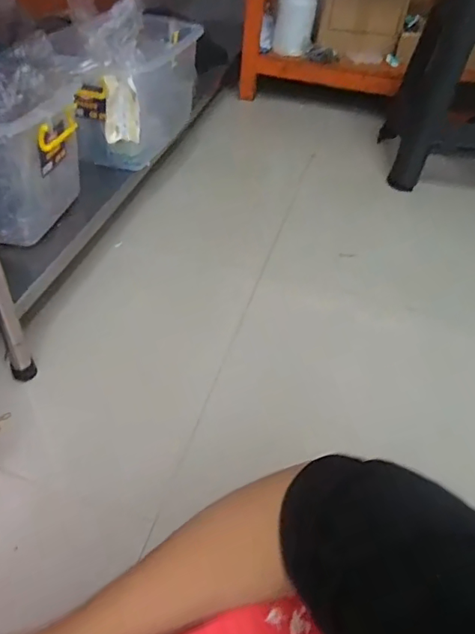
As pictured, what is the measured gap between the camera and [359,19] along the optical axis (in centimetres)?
163.6

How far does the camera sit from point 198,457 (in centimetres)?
103.4

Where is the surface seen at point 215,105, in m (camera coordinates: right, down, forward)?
(-0.076, -0.706, 1.653)

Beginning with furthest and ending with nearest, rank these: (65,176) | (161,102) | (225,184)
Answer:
(225,184) → (161,102) → (65,176)

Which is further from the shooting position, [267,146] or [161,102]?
[267,146]

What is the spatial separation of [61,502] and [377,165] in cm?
126.5

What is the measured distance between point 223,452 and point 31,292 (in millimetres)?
519

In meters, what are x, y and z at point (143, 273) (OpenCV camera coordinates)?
(-0.215, -0.098, 1.118)

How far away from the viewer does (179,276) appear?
1.151m

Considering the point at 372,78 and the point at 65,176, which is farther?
the point at 372,78

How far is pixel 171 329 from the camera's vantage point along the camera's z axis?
3.703 ft

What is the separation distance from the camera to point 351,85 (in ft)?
5.367

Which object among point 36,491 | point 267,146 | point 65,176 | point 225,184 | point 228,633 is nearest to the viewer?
point 228,633

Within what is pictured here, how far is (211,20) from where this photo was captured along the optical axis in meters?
2.197

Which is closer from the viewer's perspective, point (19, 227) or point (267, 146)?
point (19, 227)

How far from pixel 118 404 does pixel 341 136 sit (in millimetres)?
1110

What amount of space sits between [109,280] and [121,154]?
10.96 inches

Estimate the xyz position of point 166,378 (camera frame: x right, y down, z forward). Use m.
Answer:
(-0.157, 0.136, 1.088)

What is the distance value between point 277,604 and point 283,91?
5.602 feet

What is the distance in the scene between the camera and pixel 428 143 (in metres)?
1.447

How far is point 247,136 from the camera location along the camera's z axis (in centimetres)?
154.7

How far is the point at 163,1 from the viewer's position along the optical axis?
6.992 ft

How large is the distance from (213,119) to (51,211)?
0.834 metres
